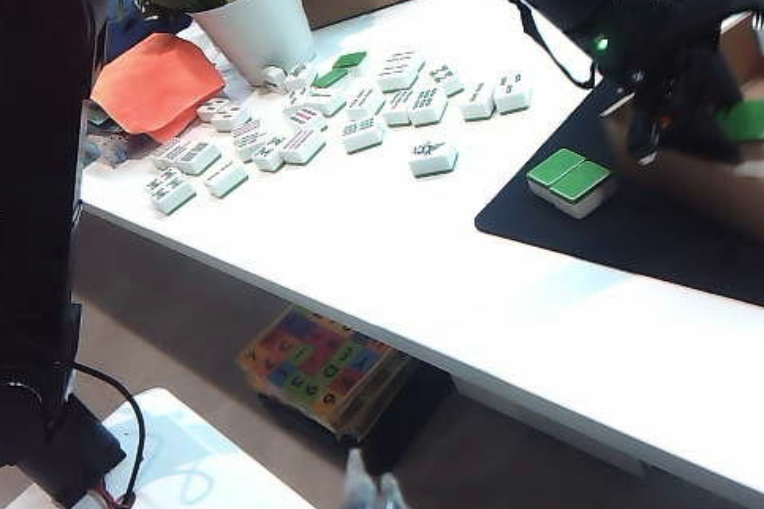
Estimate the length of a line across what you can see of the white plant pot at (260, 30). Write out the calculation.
Actual span ≈ 13.6 cm
Opposite edges: (221, 52), (303, 10)
Apparent span = √((303 − 221)² + (52 − 10)²) = 92 px
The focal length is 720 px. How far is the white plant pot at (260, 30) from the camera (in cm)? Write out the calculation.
Distance from the camera = focal length × actual span ÷ apparent span = 720 × 13.6 ÷ 92 = 106.4 cm
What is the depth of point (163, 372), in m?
1.868
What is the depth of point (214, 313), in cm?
198.3
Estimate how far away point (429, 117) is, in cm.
79.6
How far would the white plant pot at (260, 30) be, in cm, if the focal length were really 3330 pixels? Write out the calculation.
Distance from the camera = focal length × actual span ÷ apparent span = 3330 × 13.6 ÷ 92 = 492.3 cm
